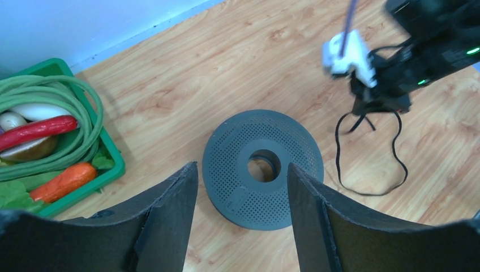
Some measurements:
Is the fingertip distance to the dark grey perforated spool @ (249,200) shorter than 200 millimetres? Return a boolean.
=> false
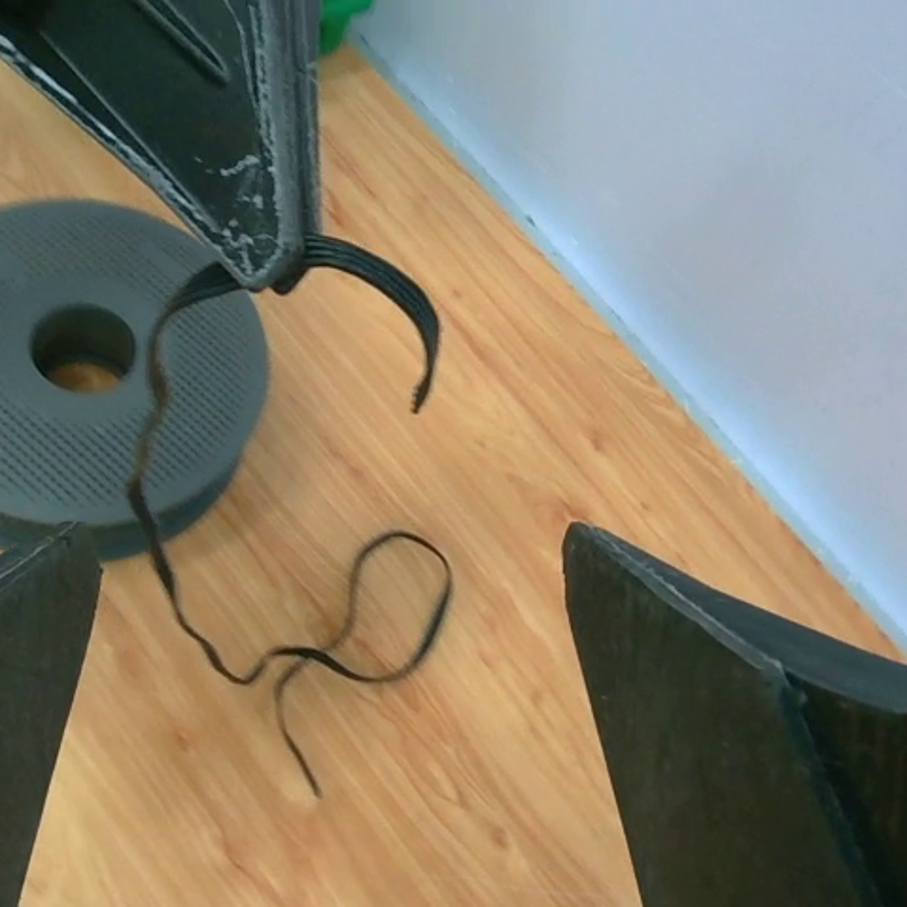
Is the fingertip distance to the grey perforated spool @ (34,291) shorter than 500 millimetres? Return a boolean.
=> true
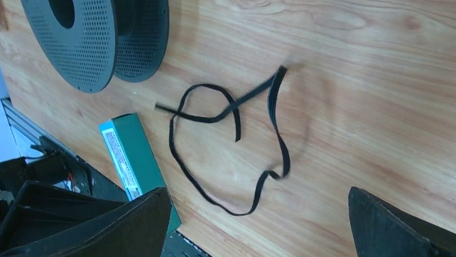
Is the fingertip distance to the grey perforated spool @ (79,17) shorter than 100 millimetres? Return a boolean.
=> false
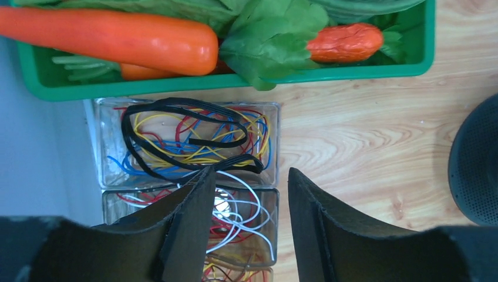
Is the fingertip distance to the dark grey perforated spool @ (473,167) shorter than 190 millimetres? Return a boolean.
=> false
